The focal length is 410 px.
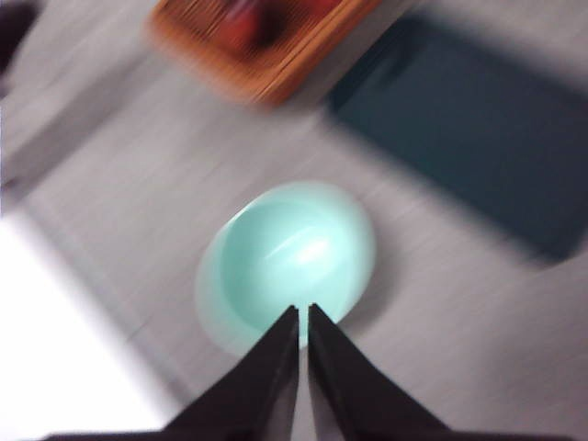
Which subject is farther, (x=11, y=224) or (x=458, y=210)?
(x=11, y=224)

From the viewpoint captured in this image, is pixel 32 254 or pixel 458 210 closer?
pixel 458 210

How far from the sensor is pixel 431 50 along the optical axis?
1.418ft

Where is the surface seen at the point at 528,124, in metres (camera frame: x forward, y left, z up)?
(0.378, -0.206, 0.086)

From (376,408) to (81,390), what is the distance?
0.364 meters

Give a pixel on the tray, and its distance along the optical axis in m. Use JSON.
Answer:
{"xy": [469, 138], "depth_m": 0.383}

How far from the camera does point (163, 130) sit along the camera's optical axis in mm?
463

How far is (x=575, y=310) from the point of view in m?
0.310

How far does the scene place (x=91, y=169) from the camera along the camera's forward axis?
0.459 metres

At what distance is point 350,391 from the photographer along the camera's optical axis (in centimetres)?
7.6

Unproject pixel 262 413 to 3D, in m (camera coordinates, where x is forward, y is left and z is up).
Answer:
(0.071, 0.007, -0.033)

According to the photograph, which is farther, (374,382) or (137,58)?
(137,58)

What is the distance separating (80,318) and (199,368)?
12.9cm

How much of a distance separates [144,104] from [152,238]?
0.176 meters

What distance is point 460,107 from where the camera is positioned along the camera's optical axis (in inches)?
15.67

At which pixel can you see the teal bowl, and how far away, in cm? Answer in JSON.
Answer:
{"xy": [287, 265], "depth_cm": 36.9}

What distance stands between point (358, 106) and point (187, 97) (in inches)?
7.80

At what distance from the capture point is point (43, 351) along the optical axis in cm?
37.5

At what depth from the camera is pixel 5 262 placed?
0.426 meters
